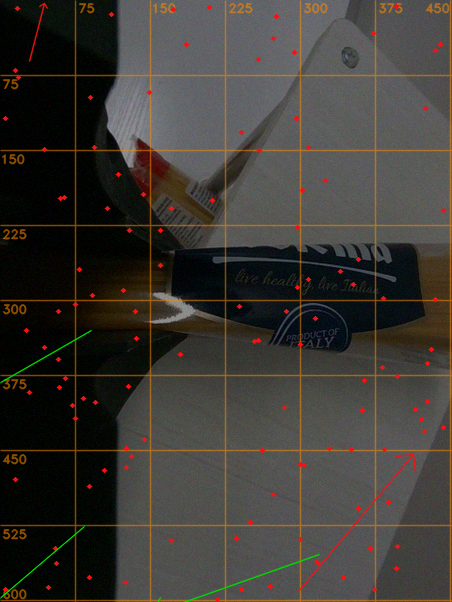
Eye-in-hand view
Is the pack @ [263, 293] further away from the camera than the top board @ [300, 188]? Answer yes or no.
no
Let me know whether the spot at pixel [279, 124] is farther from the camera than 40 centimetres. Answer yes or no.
no
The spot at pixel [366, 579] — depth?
Looks like 22.6 centimetres.
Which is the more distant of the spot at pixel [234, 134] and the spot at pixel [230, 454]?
The spot at pixel [234, 134], by depth.
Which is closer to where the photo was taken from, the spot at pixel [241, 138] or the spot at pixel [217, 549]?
Going with the spot at pixel [217, 549].
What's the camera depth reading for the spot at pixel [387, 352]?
Looks like 14.2 centimetres.
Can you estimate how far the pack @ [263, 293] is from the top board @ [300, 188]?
roughly 10.3 centimetres
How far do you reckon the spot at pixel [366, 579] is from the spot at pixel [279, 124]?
Looks like 27.5 centimetres.
